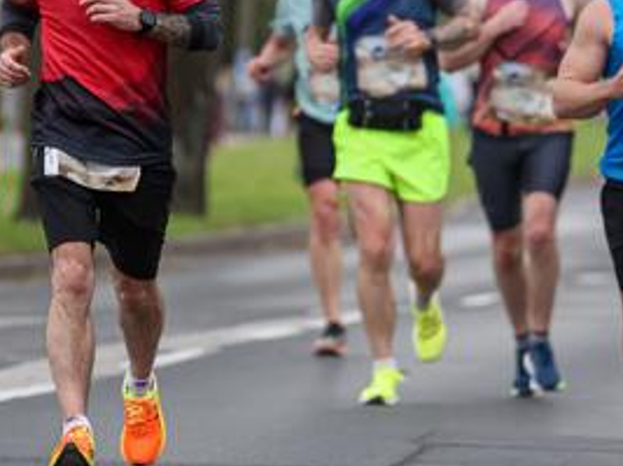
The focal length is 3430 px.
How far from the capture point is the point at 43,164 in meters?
10.2

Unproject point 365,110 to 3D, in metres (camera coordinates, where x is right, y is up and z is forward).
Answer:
(0.21, 0.48, 13.51)

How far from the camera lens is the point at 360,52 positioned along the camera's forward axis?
13.4 m

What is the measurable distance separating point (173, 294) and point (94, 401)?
26.1 ft

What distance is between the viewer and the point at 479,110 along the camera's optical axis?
14382 millimetres

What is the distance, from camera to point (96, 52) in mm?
10196

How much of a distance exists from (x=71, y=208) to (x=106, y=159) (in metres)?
0.18

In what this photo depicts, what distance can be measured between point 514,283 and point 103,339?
331 cm

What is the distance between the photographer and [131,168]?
10.3m

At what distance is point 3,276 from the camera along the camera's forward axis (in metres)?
22.8

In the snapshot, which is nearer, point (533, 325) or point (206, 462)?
point (206, 462)

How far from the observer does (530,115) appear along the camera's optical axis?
14218mm

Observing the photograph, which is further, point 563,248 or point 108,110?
point 563,248

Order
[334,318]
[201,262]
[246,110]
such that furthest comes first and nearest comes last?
1. [246,110]
2. [201,262]
3. [334,318]

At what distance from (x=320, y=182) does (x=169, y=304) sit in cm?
416

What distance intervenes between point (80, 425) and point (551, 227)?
4.74m

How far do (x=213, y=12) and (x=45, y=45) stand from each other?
1.68 ft

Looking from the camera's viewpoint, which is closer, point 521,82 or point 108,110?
point 108,110

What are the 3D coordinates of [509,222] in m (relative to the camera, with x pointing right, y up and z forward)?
(0.83, 0.04, 14.42)

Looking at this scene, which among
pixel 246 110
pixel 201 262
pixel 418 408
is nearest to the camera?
pixel 418 408

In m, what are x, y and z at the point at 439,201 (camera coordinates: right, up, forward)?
(0.51, 0.13, 13.66)

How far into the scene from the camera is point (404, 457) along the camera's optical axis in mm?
11477

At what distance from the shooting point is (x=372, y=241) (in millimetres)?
13440
